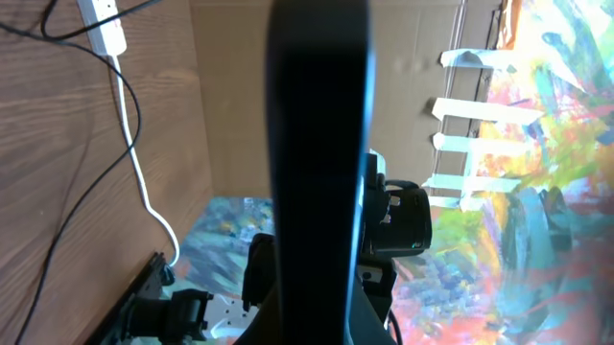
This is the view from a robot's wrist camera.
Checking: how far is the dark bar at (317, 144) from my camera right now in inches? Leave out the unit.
1.8
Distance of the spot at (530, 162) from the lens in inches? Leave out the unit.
39.7
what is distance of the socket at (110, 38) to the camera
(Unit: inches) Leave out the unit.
19.3
